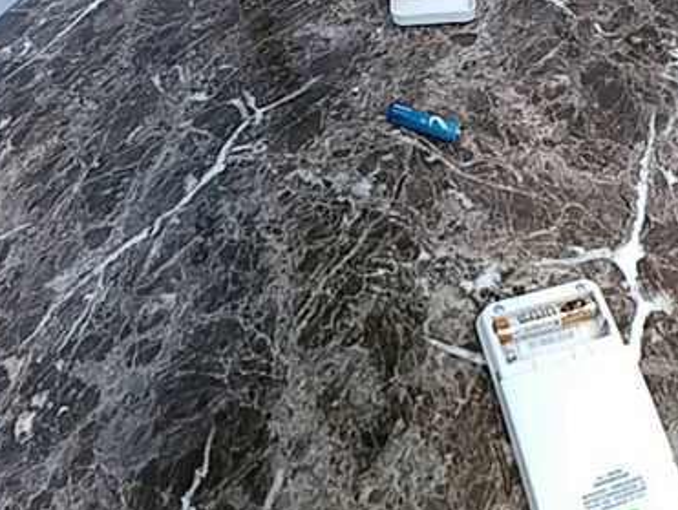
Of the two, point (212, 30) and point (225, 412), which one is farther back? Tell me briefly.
Of the pair point (212, 30) and point (225, 412), the one farther out is point (212, 30).
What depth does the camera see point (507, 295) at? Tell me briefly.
The z-distance from the camera to point (507, 295) is 26.4 cm.
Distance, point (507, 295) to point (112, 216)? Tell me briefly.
Straight-line distance, point (507, 295) to point (112, 216): 21.4 cm.
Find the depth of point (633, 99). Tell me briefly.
Point (633, 99) is at a depth of 31.9 cm.
